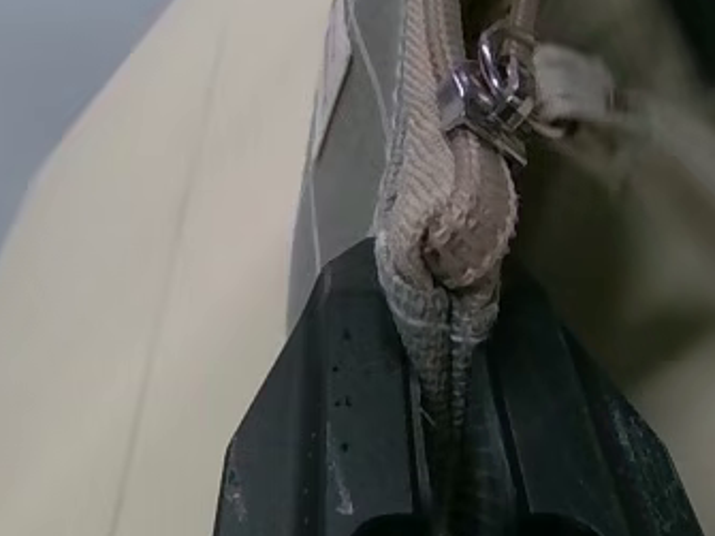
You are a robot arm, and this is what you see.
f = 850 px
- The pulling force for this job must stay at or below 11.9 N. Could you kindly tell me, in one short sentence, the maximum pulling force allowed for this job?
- The maximum pulling force allowed is 11.9 N.
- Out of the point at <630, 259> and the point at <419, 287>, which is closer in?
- The point at <419, 287>
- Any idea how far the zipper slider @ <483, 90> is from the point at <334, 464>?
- Approx. 35 mm
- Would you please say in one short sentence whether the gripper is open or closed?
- The gripper is closed, pinching the end of a beige fabric strip.
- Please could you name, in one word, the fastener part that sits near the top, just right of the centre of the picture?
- Slider
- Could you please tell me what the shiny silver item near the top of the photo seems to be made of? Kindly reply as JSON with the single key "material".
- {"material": "metal"}
